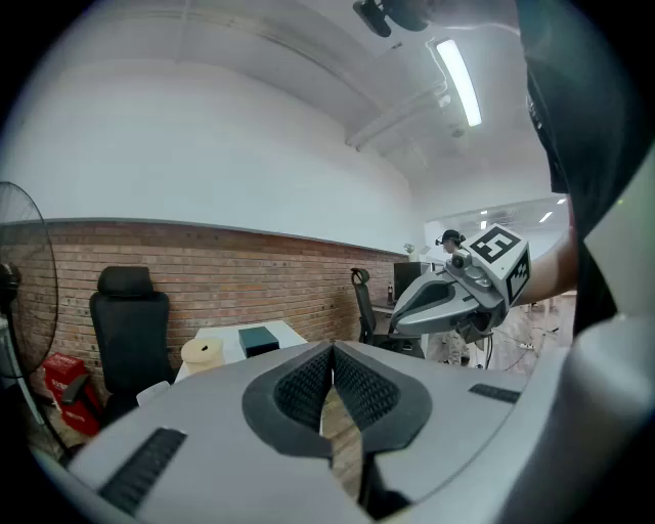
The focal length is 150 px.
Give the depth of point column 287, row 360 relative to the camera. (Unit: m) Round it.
Depth: 0.08 meters.
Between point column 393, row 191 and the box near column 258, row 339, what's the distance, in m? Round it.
roughly 2.84 meters
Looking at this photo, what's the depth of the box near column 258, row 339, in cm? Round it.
I'd estimate 65 centimeters.
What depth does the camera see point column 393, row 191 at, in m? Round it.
Its depth is about 2.47 meters.
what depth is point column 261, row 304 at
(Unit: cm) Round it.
Approximately 115 centimeters.
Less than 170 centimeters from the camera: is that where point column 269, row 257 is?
yes
